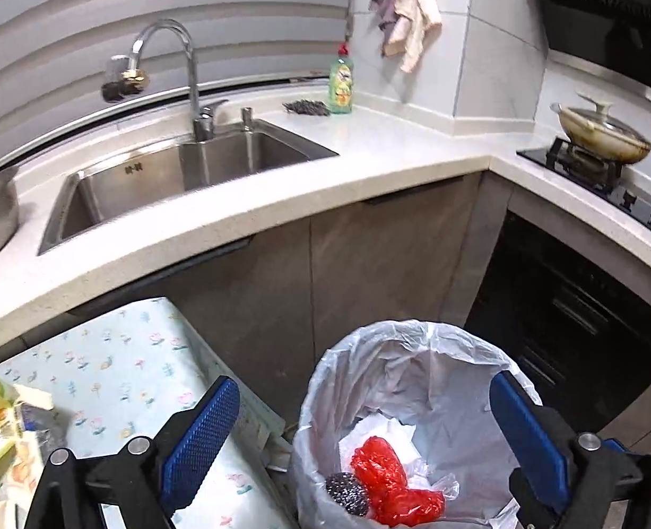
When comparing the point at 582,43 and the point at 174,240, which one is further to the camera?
the point at 582,43

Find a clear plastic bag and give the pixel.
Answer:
(414, 357)

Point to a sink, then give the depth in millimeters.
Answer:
[175,176], 789 millimeters

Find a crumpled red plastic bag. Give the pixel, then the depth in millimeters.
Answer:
[393, 484], 331 millimeters

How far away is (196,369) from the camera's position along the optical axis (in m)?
0.32

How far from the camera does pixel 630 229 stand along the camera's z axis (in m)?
0.46

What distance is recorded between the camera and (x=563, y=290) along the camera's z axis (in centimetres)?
66.1

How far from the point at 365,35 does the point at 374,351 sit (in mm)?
1031

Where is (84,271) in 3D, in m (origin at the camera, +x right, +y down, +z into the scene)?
(-0.308, 0.004, 0.333)

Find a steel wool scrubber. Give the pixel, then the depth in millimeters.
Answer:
(346, 492), 330 millimeters

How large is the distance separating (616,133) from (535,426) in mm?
886

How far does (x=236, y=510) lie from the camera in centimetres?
19.7

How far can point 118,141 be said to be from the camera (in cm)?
71.3

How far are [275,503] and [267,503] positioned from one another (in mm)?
11

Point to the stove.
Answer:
(626, 171)

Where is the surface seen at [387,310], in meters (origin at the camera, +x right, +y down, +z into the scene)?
(0.159, 0.117, 0.828)

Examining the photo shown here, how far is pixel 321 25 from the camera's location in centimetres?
88.8

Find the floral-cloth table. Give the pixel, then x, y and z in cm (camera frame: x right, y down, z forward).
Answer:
(112,362), at (-24.9, 10.7, 30.6)

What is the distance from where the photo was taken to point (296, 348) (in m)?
0.68

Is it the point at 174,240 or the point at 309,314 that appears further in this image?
the point at 309,314

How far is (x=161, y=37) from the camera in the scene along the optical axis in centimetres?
66.0

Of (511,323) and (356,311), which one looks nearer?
(356,311)

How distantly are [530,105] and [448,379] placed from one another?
3.747 feet
